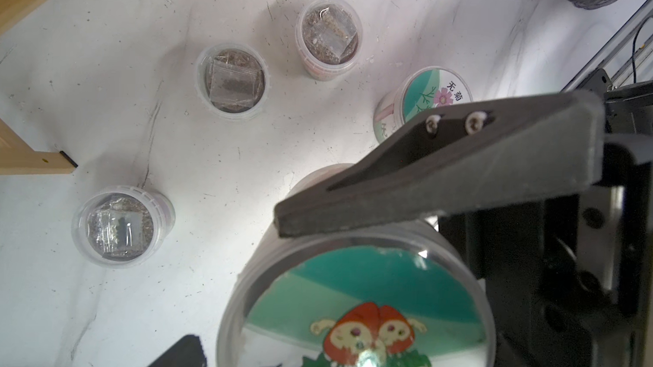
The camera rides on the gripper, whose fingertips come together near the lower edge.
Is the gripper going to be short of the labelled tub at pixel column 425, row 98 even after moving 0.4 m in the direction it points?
Nope
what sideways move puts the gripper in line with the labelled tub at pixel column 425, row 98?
0.076 m to the right
